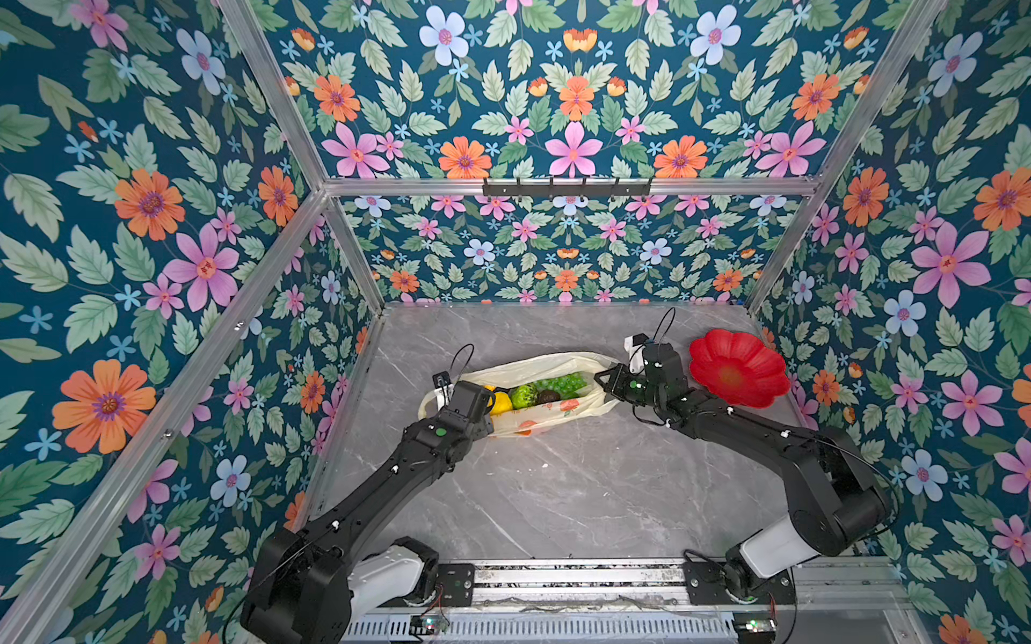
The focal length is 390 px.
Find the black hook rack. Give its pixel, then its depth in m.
(551, 189), 0.935 m
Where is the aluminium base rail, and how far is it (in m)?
(636, 602), 0.737 m
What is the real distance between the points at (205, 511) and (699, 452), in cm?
97.3
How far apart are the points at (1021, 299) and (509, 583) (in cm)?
94.7
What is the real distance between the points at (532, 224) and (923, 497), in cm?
100.3
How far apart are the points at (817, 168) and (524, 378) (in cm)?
85.3
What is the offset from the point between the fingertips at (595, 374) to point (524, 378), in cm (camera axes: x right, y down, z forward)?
-16.3, 0.8, 0.3
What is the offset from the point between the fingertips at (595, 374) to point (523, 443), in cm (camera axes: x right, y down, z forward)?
-16.8, 17.0, 5.2
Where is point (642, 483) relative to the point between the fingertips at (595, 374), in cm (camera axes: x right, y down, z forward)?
10.4, 24.3, -1.1
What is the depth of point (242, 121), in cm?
73.3
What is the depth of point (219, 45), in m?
0.679
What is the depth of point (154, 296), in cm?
57.3
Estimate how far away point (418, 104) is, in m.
0.816
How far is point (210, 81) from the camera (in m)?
0.660
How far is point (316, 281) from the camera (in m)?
0.968
